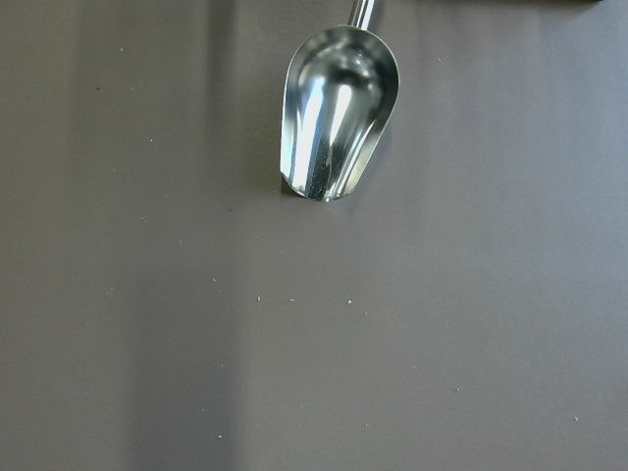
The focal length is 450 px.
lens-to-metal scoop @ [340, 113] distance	40 cm
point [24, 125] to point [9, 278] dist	14 cm
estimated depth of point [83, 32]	42 cm
